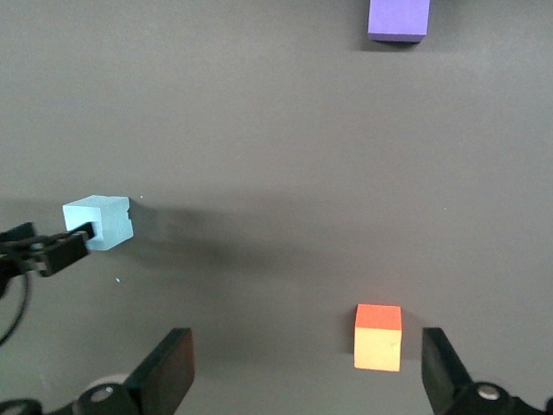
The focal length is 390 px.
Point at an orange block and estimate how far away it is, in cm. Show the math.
Position in the image: (378, 337)
Opposite edges: (375, 370), (379, 305)
Size in pixels = sqrt((379 - 375)^2 + (370 - 305)^2) = 65 px
Actual size ≈ 8.5 cm
Depth = focal length * actual size / size in pixels = 390 * 8.5 / 65 = 51.0 cm
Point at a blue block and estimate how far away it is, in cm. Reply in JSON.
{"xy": [98, 222], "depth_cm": 52.5}
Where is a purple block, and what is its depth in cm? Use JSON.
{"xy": [401, 5], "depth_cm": 40.0}
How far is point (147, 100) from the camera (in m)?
0.53
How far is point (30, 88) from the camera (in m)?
0.55
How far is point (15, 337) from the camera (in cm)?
67.8
